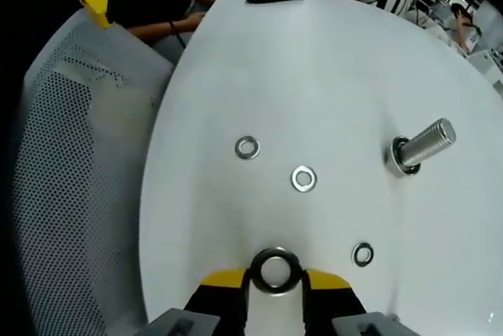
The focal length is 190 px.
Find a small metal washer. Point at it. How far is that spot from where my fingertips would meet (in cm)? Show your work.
Where the fingertips would meet: at (273, 275), depth ≈ 12.5 cm
Small metal washer: at (301, 170), depth ≈ 13.7 cm
Ahead = object depth - fingertip depth = 13.7 - 12.5 = 1.2 cm
Right of the fingertips ≈ 2.1 cm
Down from the fingertips ≈ -7.6 cm
Total distance = √(ahead² + right² + down²) = √(1.2² + 2.1² + (-7.6)²) = 8.0 cm
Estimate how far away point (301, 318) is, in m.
0.115
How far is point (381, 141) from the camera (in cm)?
14.1
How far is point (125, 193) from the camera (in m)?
0.138
